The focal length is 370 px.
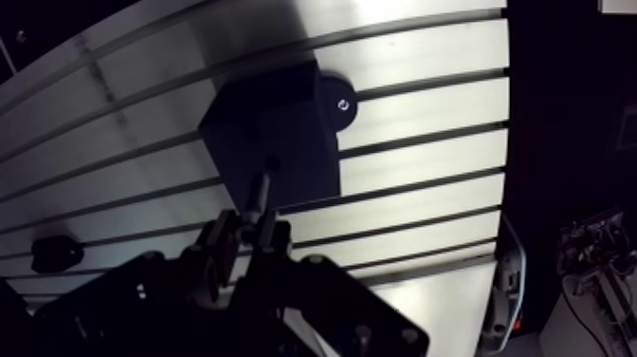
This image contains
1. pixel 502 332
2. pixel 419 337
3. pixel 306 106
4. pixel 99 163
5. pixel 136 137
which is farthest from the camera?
pixel 502 332

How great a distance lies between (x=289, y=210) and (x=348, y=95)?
13.4 cm

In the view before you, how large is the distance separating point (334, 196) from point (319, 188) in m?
0.011

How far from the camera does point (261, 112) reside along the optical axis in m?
0.207

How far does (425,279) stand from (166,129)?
0.320 meters

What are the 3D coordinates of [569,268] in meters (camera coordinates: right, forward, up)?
(1.431, 1.640, -0.448)

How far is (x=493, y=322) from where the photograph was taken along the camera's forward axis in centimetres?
46.1

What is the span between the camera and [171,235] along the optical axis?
377mm

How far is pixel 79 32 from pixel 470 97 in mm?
327

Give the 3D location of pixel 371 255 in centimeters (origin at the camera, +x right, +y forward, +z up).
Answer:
(6.1, 38.9, -7.3)

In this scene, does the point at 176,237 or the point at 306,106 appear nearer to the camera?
the point at 306,106

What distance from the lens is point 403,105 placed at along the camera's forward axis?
10.93 inches

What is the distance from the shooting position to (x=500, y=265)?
397 mm

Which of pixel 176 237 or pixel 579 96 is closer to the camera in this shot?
pixel 176 237

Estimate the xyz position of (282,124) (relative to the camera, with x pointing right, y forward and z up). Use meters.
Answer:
(-0.019, 0.212, 0.037)

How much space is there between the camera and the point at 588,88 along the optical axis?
3.942ft

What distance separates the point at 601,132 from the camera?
4.362ft

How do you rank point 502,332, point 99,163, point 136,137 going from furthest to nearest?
1. point 502,332
2. point 99,163
3. point 136,137

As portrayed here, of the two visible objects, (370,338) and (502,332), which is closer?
(370,338)

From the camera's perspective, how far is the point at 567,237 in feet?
5.386

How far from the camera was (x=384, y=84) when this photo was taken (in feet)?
0.872

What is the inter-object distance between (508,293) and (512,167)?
1.254 meters

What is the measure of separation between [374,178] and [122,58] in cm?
24.0
